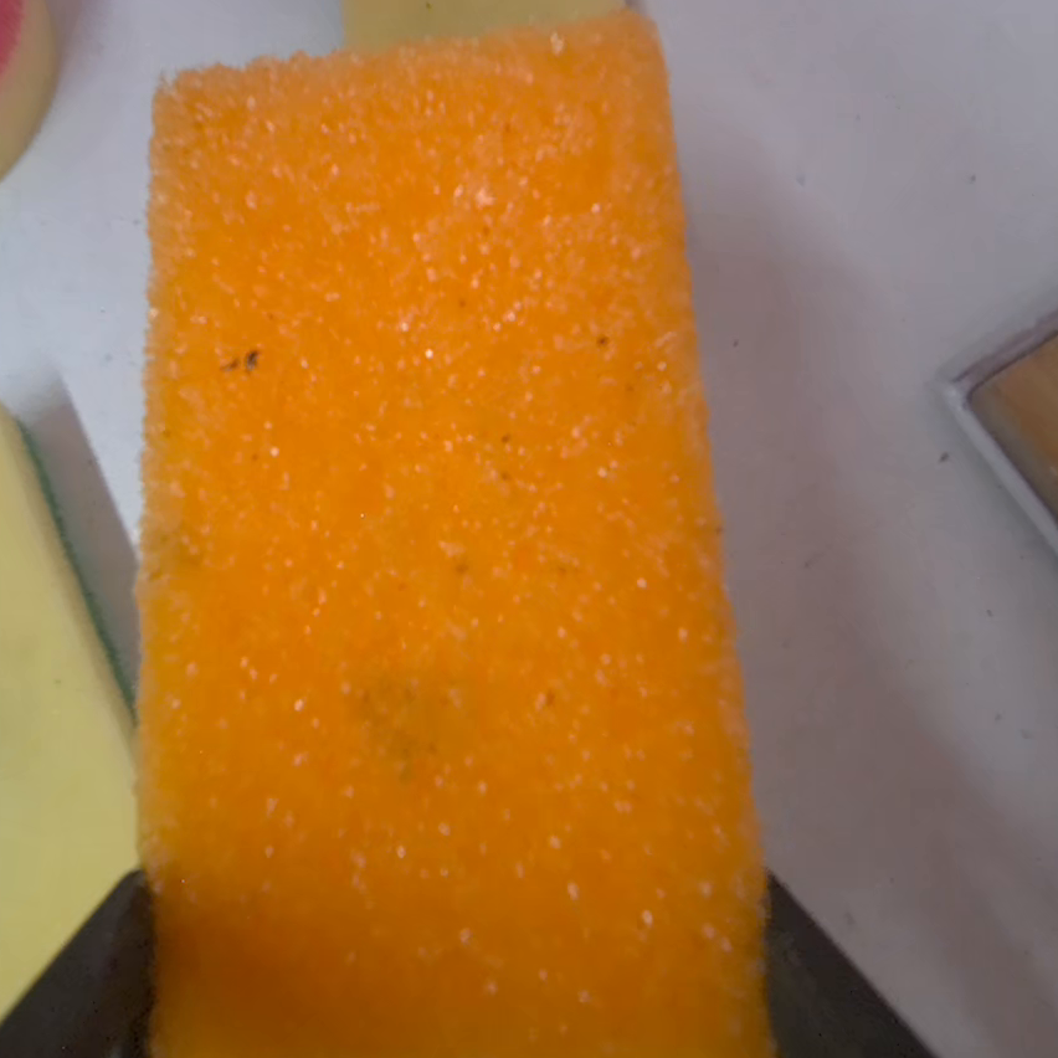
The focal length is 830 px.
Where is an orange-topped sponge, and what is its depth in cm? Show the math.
Location: (419, 471)
Edges: (138, 589), (725, 589)
Size in the image = 725 - 138 = 587 px
Actual size ≈ 7.1 cm
Distance = focal length × actual size / size in the image = 830 × 7.1 / 587 = 10.0 cm
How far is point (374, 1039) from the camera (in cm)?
8.8
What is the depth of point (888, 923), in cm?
16.1
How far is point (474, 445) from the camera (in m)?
0.104
